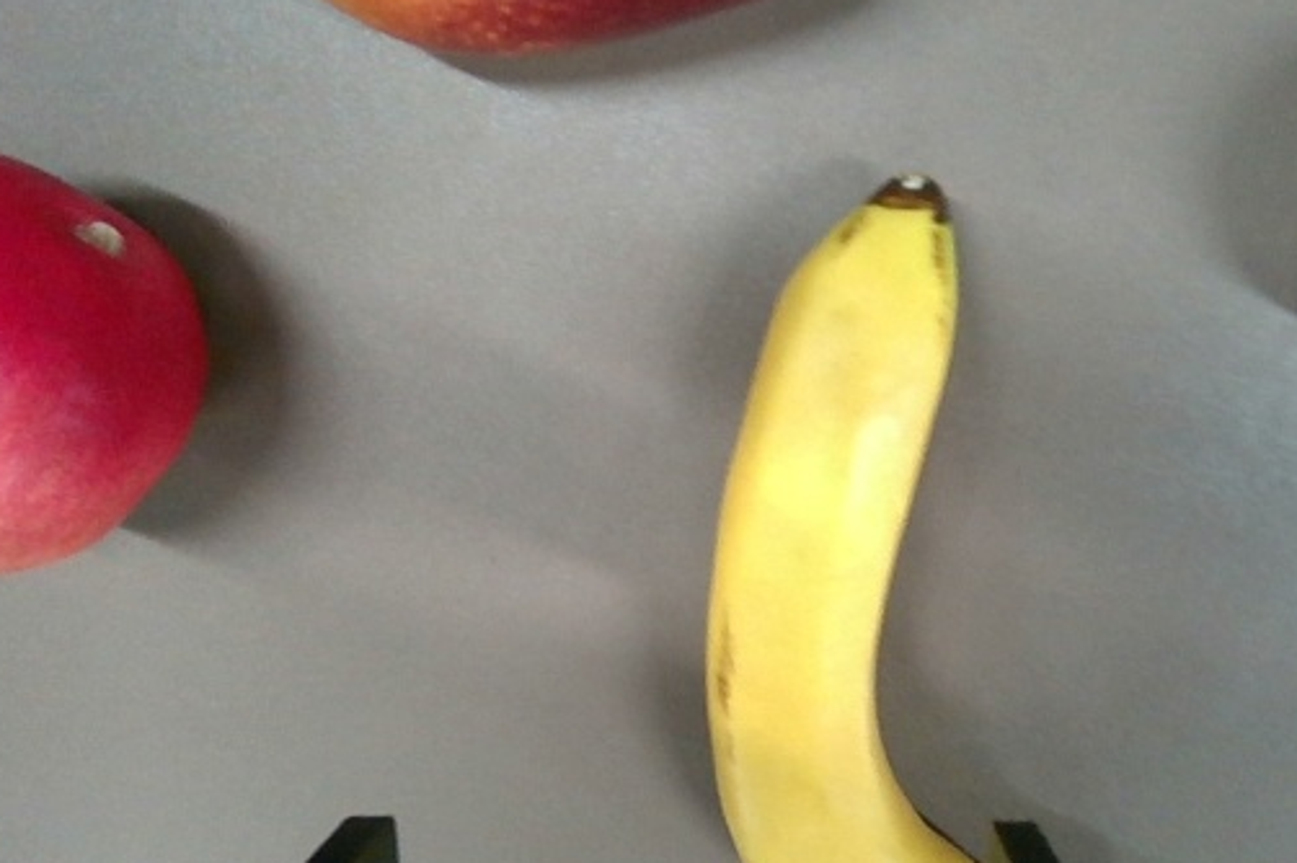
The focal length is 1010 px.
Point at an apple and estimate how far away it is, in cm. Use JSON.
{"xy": [60, 319], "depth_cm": 16.8}
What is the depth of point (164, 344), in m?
0.187
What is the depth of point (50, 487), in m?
0.174
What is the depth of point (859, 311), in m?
0.184
